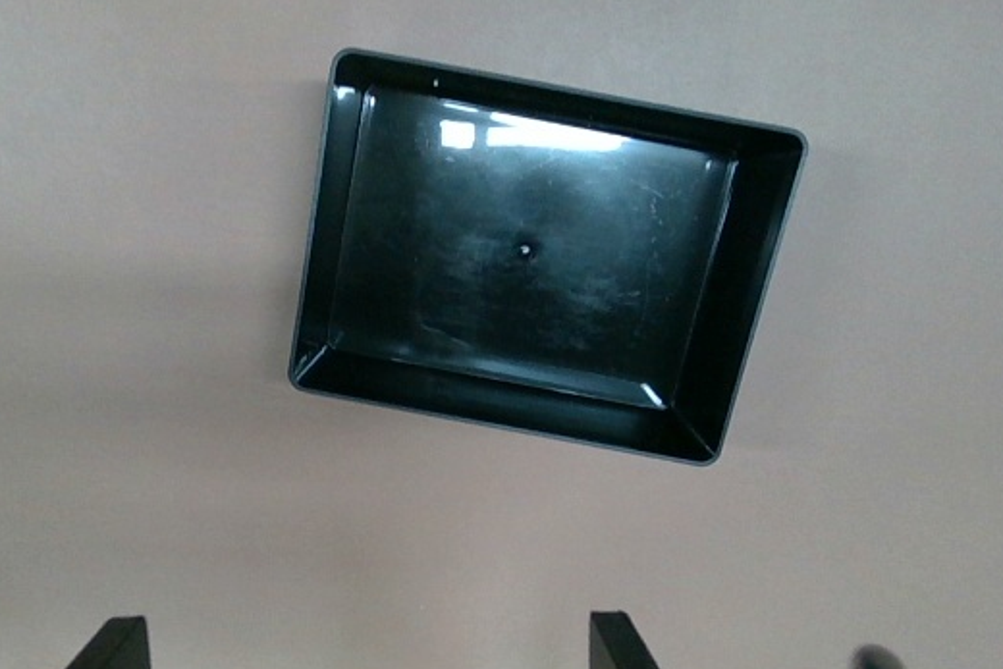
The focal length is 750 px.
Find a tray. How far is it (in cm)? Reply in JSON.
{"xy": [541, 259], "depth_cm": 61.8}
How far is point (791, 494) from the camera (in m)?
0.648
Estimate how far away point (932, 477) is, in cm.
63.4
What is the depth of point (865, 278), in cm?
60.1
